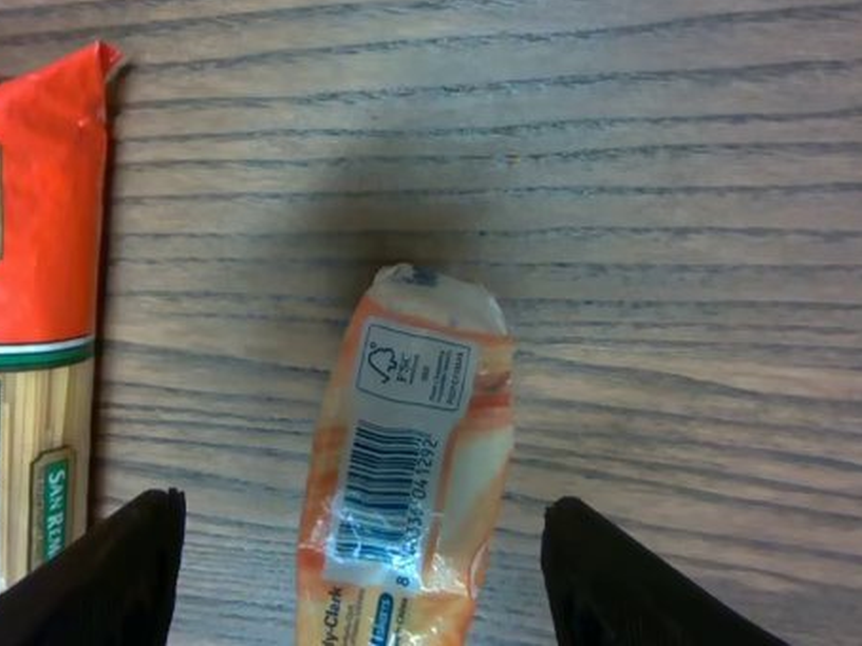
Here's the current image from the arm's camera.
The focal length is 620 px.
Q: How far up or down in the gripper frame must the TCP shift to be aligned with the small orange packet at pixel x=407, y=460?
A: Up: 0.010 metres.
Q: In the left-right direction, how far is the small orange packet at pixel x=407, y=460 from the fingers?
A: Right: 0.007 metres.
